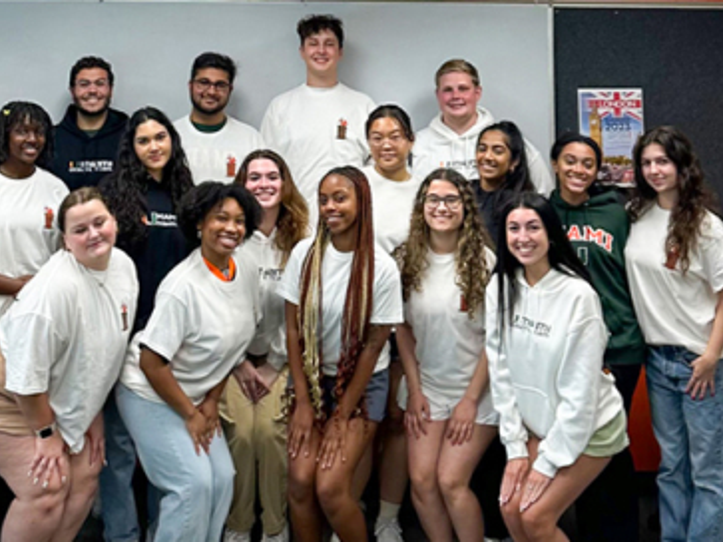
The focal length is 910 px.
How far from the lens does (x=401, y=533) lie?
3051 millimetres

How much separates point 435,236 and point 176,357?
869 mm

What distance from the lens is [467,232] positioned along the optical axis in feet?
9.11

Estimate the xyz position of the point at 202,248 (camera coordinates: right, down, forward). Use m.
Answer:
(-0.47, -0.07, 2.63)

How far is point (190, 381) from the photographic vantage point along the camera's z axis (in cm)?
262

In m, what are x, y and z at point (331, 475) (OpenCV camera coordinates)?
(-0.09, 0.61, 2.72)

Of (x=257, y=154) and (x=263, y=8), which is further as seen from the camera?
(x=263, y=8)

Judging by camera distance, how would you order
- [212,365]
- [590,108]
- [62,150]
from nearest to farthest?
[212,365], [62,150], [590,108]

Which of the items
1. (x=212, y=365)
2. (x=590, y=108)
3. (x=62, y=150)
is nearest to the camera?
(x=212, y=365)

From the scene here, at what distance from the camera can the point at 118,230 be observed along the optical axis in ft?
9.27

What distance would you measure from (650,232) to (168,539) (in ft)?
5.63

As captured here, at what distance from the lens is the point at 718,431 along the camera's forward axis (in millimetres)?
2844

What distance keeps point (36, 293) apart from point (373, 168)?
133 centimetres

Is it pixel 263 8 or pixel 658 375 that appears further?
pixel 263 8

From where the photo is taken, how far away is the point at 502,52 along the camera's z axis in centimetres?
394

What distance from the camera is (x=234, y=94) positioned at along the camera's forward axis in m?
3.84

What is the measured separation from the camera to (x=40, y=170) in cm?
302

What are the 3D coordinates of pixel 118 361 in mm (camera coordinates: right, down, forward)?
(-691, 258, 2525)

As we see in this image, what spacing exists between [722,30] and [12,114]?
9.70 feet

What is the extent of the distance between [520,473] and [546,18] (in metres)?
2.16

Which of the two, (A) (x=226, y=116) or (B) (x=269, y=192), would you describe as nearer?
(B) (x=269, y=192)

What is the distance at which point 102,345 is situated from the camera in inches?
96.2

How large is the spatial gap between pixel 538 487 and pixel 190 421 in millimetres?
995
